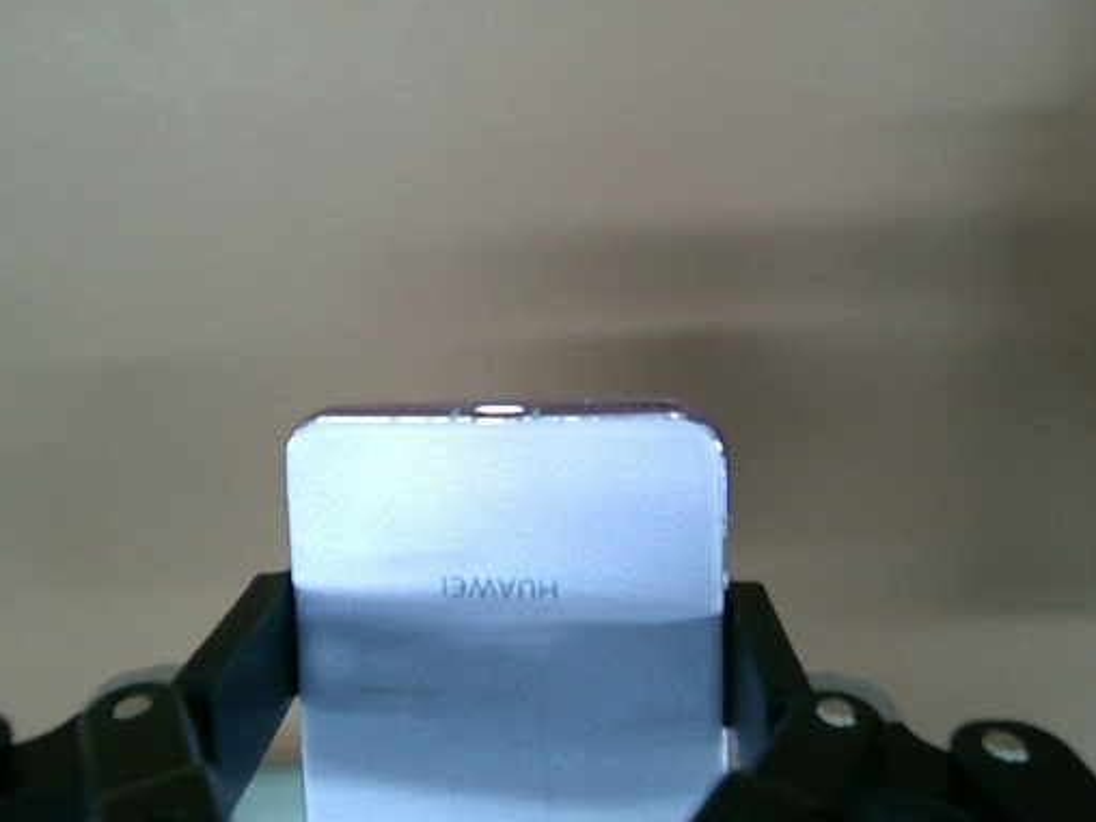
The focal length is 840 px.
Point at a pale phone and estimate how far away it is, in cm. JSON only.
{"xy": [508, 568], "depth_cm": 13.7}
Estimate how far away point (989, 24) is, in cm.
30.6
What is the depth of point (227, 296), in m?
0.317
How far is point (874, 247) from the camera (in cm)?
32.3
